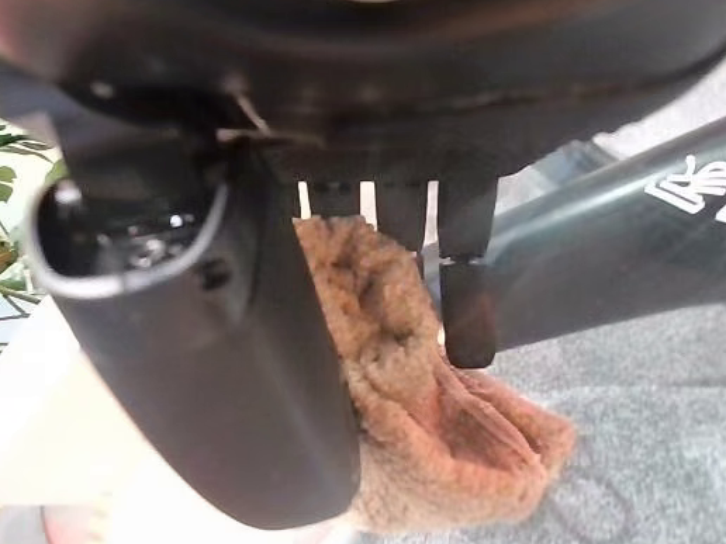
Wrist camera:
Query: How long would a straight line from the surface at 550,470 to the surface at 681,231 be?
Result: ~0.104 metres
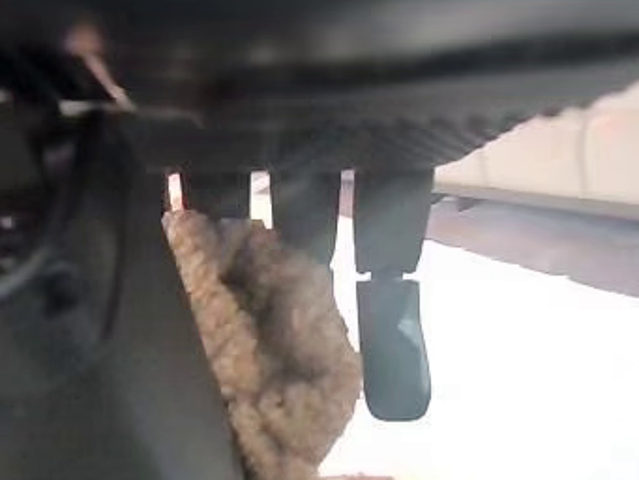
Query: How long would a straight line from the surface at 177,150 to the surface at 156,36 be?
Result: ~0.022 metres
